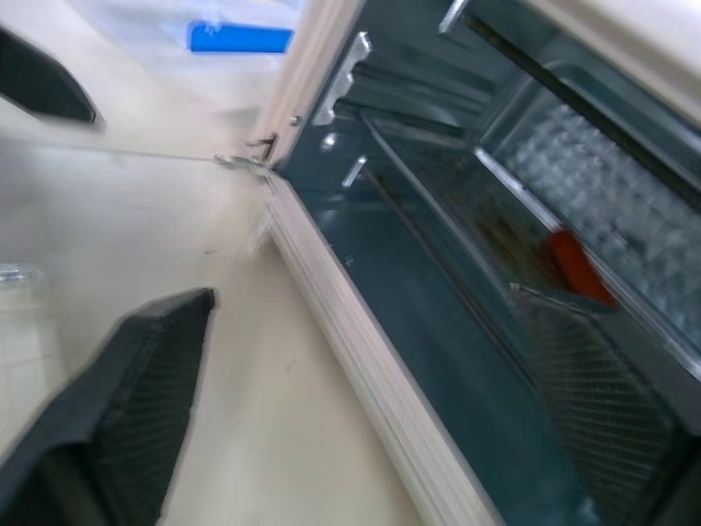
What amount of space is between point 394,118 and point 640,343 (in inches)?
10.28

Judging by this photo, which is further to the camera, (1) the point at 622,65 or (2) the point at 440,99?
(2) the point at 440,99

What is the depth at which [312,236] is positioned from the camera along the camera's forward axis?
0.247m

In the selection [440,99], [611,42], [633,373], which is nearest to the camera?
[633,373]

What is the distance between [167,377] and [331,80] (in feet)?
0.692

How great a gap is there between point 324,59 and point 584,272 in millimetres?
237

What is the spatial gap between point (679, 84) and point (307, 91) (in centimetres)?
17.4

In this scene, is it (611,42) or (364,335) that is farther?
(364,335)

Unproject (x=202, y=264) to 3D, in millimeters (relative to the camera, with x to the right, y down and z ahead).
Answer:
(-86, 1, 260)

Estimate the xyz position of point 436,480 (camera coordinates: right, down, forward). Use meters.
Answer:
(0.038, 0.091, 0.179)

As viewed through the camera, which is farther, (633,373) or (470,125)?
(470,125)

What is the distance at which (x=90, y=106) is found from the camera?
188 millimetres

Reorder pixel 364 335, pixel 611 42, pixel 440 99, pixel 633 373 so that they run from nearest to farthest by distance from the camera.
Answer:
1. pixel 633 373
2. pixel 611 42
3. pixel 364 335
4. pixel 440 99

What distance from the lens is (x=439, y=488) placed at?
0.177 meters

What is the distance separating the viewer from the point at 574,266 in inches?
12.63

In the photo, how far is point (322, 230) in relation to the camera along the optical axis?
0.283 meters

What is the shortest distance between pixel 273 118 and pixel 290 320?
121 millimetres

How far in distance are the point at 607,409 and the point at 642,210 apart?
1.034 ft

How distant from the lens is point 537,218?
35.9cm

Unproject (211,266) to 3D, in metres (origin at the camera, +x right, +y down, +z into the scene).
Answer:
(-0.081, 0.002, 0.262)

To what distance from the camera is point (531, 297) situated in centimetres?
9.1

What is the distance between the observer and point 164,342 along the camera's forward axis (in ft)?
0.242

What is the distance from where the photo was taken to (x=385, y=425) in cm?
19.7
